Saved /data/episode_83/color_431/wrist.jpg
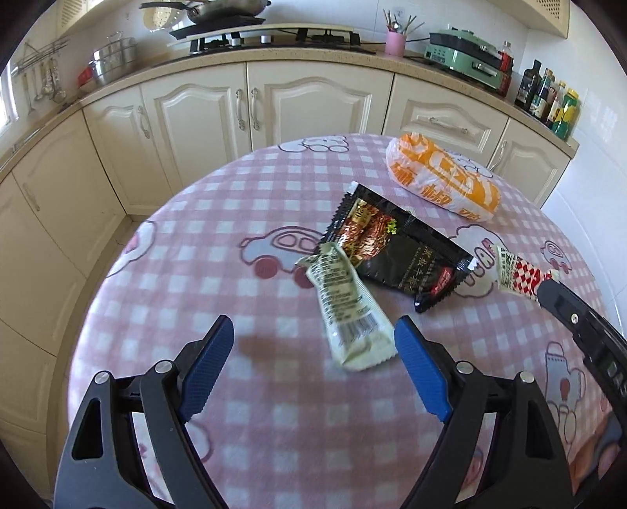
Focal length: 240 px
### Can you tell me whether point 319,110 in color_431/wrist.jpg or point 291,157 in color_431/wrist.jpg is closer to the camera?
Point 291,157 in color_431/wrist.jpg

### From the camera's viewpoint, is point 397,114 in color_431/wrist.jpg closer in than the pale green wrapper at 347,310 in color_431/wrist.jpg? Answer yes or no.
No

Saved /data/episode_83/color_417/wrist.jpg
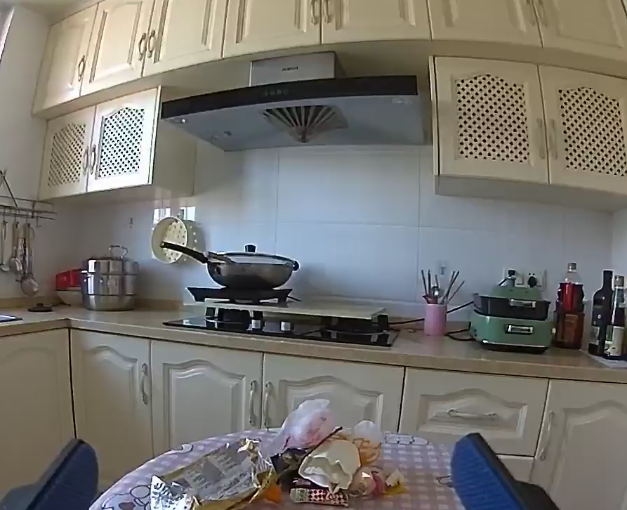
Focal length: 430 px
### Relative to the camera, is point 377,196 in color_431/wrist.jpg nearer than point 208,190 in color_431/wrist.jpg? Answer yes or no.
Yes

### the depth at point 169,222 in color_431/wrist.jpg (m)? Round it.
0.17 m

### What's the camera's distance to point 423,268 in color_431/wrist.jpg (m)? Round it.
0.14 m

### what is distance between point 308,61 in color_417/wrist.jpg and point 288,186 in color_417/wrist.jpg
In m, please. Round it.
0.58 m

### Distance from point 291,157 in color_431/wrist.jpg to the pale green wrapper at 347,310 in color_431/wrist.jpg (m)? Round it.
0.17 m

